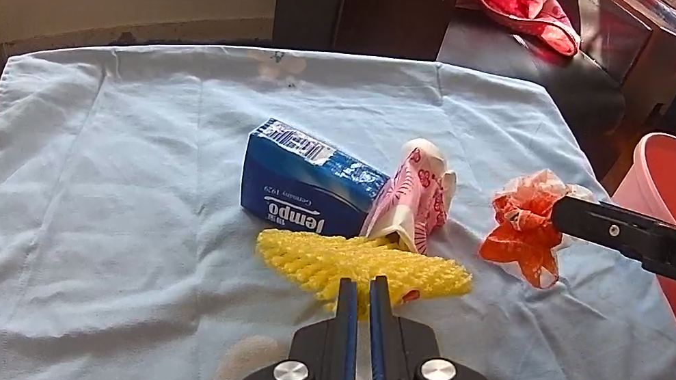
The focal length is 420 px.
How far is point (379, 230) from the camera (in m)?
0.20
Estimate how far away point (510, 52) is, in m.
0.81
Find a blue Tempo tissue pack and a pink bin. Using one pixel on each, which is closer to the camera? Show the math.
Blue Tempo tissue pack: pixel (301, 182), depth ≈ 21.0 cm
Pink bin: pixel (673, 182), depth ≈ 39.8 cm
Comparison: 21.0 < 39.8
Closer to the camera: blue Tempo tissue pack
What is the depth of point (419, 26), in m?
0.62
